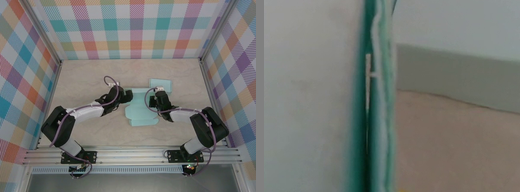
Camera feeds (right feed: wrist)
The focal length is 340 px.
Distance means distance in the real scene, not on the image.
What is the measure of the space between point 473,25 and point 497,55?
0.02m

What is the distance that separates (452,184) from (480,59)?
0.186ft

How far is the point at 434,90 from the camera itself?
6.54 inches

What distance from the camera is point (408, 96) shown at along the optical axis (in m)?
0.17

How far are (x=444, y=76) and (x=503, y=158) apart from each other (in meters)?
0.04

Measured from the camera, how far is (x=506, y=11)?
137 millimetres

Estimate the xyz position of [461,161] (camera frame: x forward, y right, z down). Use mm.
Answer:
(156, 31, 29)

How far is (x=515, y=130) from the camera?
0.16 m

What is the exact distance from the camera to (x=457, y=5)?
142 mm

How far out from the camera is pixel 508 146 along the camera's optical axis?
0.16 m

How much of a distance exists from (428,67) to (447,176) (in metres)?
0.05

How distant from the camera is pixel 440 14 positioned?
0.14 metres

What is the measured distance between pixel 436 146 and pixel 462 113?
0.02 m

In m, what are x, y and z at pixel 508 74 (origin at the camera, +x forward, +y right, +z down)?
(0.137, 0.045, -0.009)

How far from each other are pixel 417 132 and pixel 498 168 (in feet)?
0.13

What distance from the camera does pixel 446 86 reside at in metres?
0.16

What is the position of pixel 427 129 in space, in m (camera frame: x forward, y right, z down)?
(0.164, 0.016, 0.016)

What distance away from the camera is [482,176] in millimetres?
153
